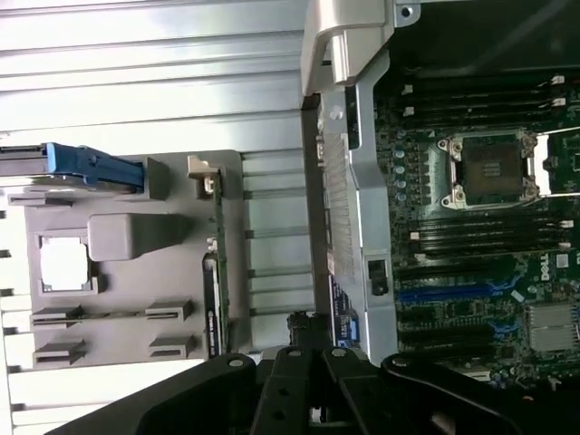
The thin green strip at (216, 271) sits 28.4 cm from the camera.
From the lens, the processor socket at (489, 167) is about 34.6 cm away.
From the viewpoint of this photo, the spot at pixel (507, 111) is 34.4 cm away.
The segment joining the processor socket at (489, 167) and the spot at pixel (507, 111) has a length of 5.6 cm.
